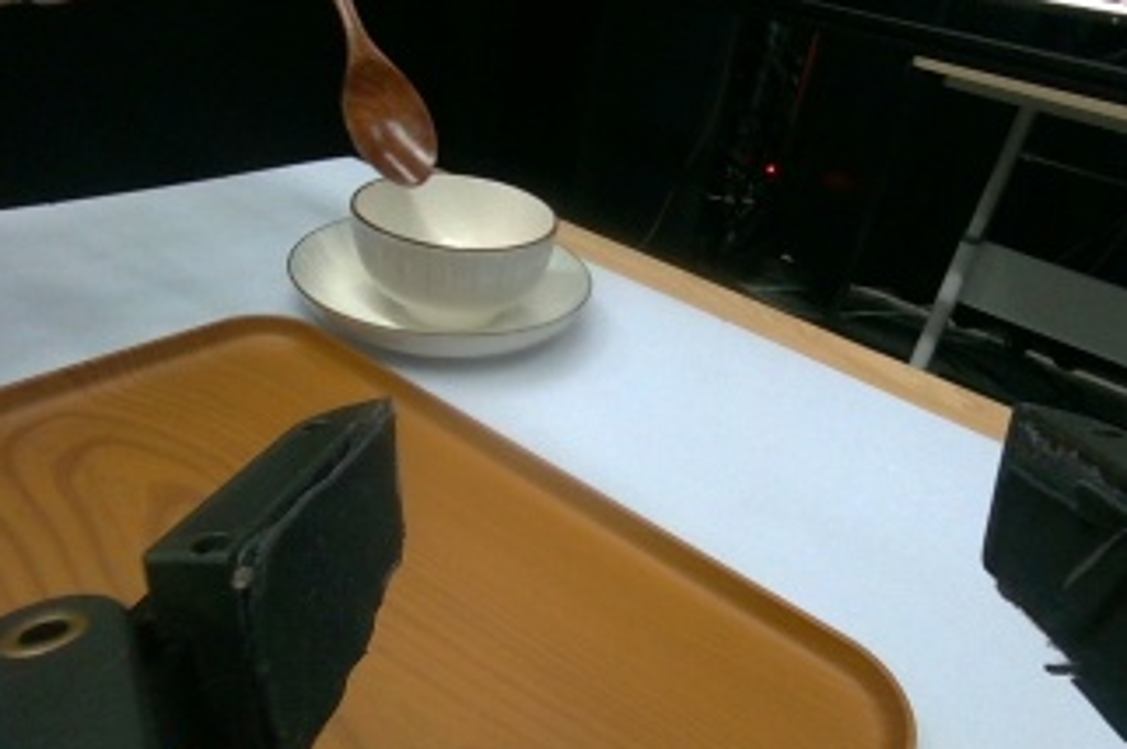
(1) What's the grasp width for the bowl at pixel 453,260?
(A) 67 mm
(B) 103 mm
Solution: B
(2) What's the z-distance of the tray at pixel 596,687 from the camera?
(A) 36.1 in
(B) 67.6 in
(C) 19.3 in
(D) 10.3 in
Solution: D
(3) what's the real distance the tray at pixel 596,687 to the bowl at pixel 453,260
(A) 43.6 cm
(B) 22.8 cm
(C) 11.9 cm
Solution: B
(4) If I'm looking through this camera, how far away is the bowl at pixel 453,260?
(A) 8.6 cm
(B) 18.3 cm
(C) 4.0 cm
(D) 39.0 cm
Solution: D
